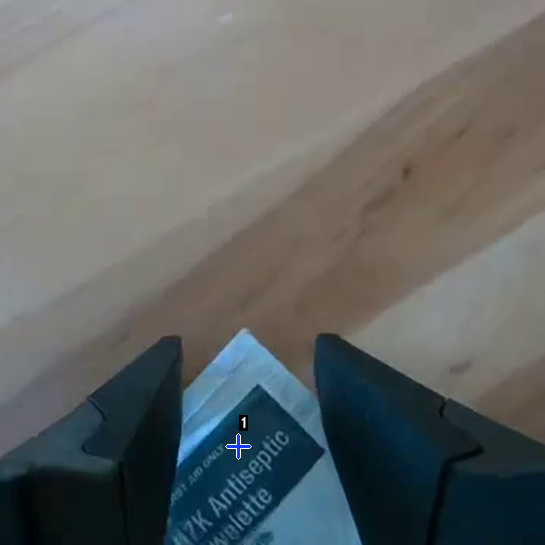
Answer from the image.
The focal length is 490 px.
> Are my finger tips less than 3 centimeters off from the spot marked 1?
yes
